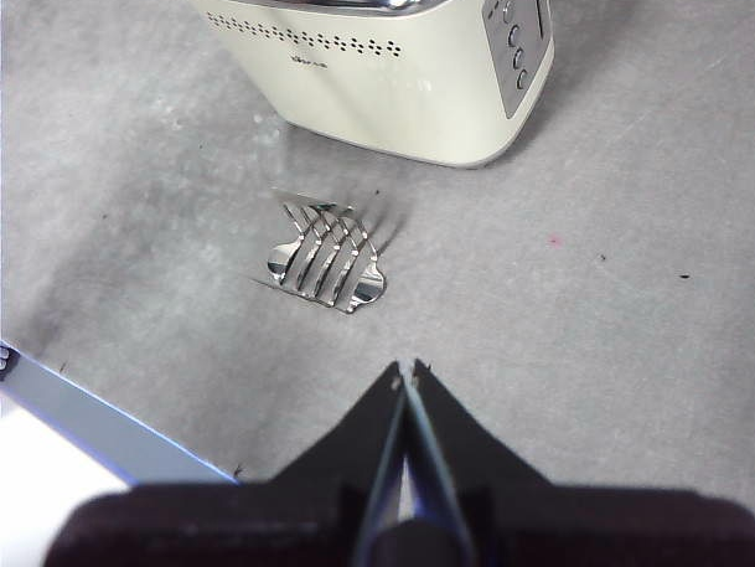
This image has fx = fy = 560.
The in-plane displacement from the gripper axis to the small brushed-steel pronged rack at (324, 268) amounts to 0.070 metres left and 0.100 metres down.
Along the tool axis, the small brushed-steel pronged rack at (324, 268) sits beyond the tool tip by 0.337 metres.
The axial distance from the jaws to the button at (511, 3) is 0.287 metres.
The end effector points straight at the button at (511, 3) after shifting 0.066 metres right and 0.099 metres up.
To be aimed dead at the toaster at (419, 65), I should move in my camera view up.
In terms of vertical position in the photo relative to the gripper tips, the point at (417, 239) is further up.
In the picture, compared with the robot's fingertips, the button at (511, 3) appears higher.
